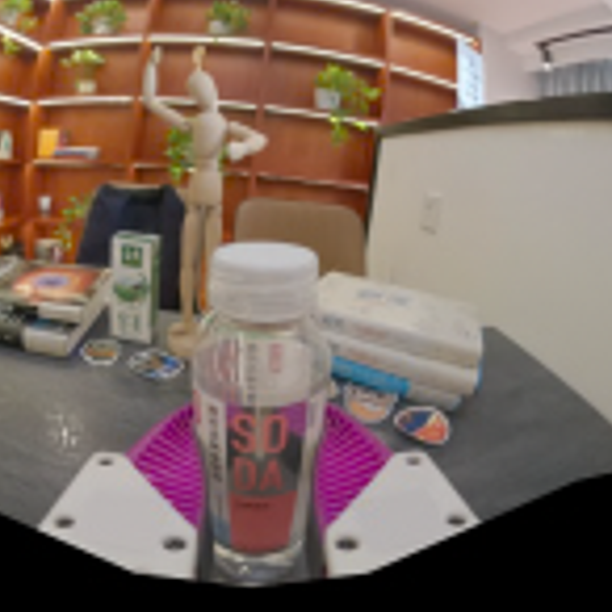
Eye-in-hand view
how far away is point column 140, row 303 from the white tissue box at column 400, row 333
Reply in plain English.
Approximately 11.8 in.
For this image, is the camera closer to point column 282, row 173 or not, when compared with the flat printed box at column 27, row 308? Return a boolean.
False
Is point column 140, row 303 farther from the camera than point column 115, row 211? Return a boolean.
False
